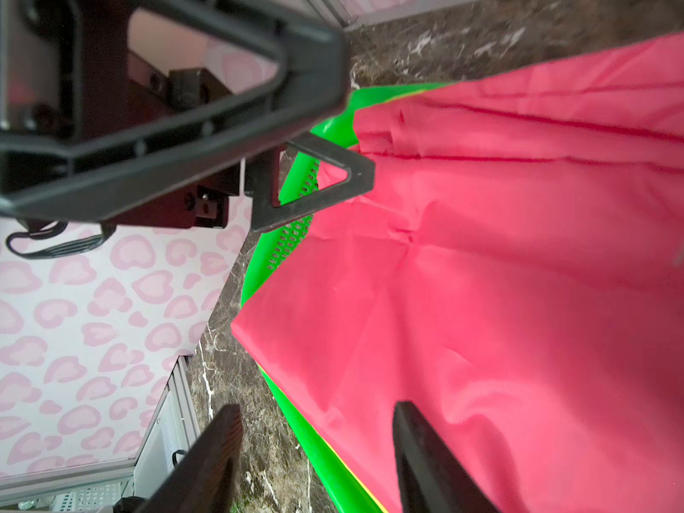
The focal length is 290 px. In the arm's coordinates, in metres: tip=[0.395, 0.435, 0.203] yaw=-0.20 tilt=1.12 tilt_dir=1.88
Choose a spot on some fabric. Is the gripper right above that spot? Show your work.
Fabric: at (509, 291)
Spot straight below the gripper: (426, 416)
Gap right in the image ≈ 0.050 m
Gap up in the image ≈ 0.051 m
Image right, in the arm's axes = (cos(yaw), sin(yaw)) = (cos(-0.20), sin(-0.20)) = (0.980, -0.199)
Image up, in the arm's axes = (-sin(yaw), cos(yaw)) = (0.199, 0.980)
Move = gap right × image right + gap up × image up = 0.050 × (0.980, -0.199) + 0.051 × (0.199, 0.980) = (0.059, 0.040) m
New position = tip + move = (0.395, 0.435) + (0.059, 0.040) = (0.454, 0.475) m
Distance to move = √(0.059² + 0.040²) = 0.071 m
Lined up (within 0.02 m)? 0.071 ≥ 0.02, so no
